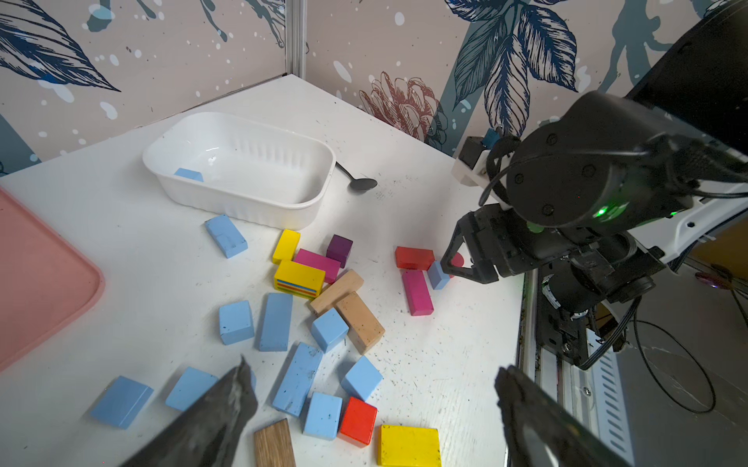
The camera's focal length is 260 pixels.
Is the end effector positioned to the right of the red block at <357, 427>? yes
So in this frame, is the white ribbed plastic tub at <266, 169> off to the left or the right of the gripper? left
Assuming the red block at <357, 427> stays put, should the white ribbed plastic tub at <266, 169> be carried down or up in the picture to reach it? down
